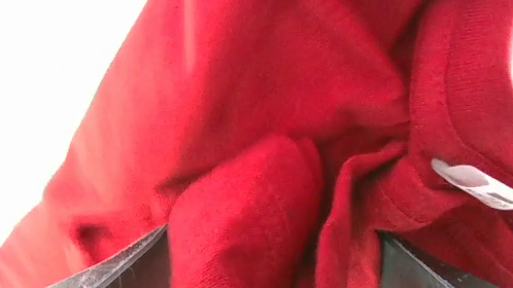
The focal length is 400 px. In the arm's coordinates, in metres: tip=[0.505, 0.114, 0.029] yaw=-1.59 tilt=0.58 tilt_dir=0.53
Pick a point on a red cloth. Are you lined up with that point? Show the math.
Red cloth: pixel (288, 83)
Going straight down, the gripper lands at: (270, 236)
Offset right in the picture ≈ 0.010 m
Offset up in the picture ≈ 0.057 m
Picture right, in the arm's axes = (cos(yaw), sin(yaw)) = (cos(-1.59), sin(-1.59)) = (-0.019, -1.000)
Picture up, in the arm's axes = (-sin(yaw), cos(yaw)) = (1.000, -0.019)
Move = offset right × picture right + offset up × picture up = 0.010 × (-0.019, -1.000) + 0.057 × (1.000, -0.019) = (0.057, -0.011) m
Goal = tip + move = (0.505, 0.114) + (0.057, -0.011) = (0.562, 0.103) m
Length of the move = √(0.057² + (-0.011)²) = 0.058 m
Lined up (within 0.02 m)? 0.058 ≥ 0.02, so no
